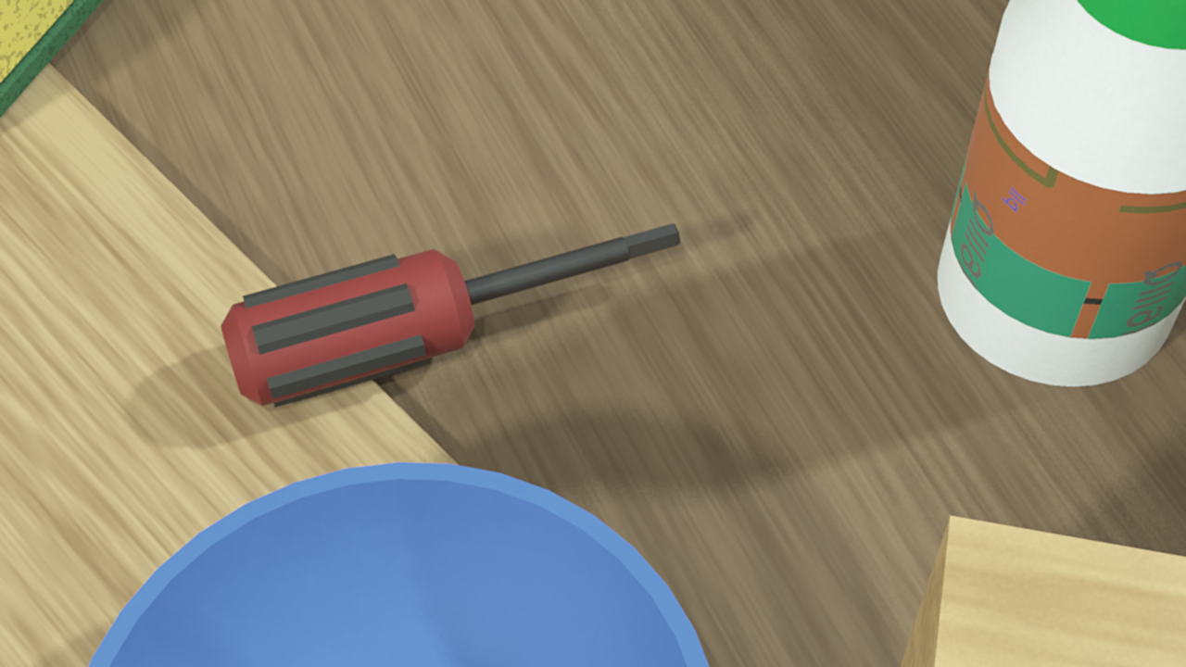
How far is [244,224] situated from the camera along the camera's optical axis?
336 millimetres

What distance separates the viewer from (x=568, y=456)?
0.31 metres

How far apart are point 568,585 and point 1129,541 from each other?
9.8 centimetres

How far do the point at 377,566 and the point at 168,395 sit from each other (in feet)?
0.20

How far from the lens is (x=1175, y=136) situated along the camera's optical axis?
0.26 metres

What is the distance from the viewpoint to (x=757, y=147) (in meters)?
0.35

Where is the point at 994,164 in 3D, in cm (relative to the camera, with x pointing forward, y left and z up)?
(28.5, -6.5, 2.8)

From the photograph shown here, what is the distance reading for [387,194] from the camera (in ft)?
1.11

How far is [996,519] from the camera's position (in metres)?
0.30

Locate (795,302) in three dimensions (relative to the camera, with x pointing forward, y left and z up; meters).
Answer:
(0.324, -0.038, 0.006)

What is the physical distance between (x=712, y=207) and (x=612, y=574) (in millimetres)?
97

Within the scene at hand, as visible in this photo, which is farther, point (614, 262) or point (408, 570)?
point (614, 262)

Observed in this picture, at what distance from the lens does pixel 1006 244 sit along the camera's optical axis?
0.29 meters

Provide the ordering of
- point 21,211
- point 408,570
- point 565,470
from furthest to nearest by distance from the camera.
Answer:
point 21,211, point 565,470, point 408,570

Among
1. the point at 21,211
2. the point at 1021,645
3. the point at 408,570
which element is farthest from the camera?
the point at 21,211

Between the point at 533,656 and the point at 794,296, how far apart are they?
0.295ft

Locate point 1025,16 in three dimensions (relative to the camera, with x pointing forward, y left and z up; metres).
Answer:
(0.270, -0.067, 0.049)

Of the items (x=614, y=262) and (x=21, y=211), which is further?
(x=21, y=211)

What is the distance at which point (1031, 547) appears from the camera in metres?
0.24

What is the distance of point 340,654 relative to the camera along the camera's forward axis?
27.6cm

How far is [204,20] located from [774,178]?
12.5 cm

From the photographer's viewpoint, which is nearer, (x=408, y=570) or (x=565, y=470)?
(x=408, y=570)
